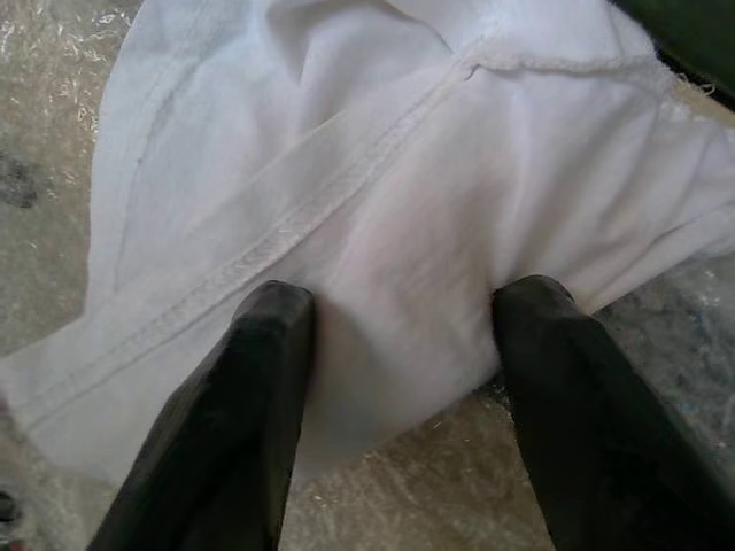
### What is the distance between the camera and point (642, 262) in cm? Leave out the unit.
9.5

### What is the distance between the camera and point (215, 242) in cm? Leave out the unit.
10.5

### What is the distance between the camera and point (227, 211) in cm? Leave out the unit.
10.6

